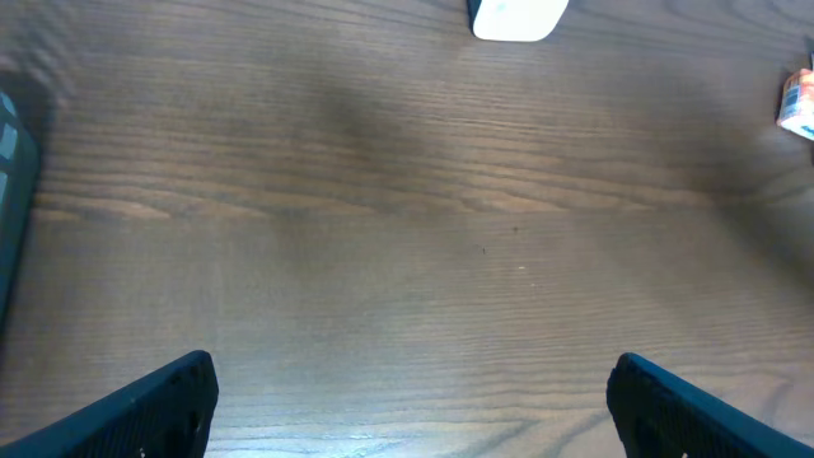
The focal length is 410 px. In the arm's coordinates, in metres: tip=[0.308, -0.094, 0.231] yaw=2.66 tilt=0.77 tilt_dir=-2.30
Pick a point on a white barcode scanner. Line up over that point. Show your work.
White barcode scanner: pixel (504, 24)
Going straight down, the gripper lands at: (336, 357)
Error right in the picture ≈ 0.142 m
Error up in the picture ≈ 0.318 m
Picture right, in the arm's axes = (cos(yaw), sin(yaw)) = (cos(2.66), sin(2.66)) = (-0.886, 0.463)
Picture up, in the arm's axes = (-sin(yaw), cos(yaw)) = (-0.463, -0.886)
Move = error right · picture right + error up · picture up = 0.142 · (-0.886, 0.463) + 0.318 · (-0.463, -0.886) = (-0.273, -0.216) m
New position = tip + move = (0.308, -0.094) + (-0.273, -0.216) = (0.035, -0.310) m
Length of the move = √((-0.273)² + (-0.216)²) = 0.348 m
Lined up before moving (within 0.02 m)? 0.348 ≥ 0.02, so no
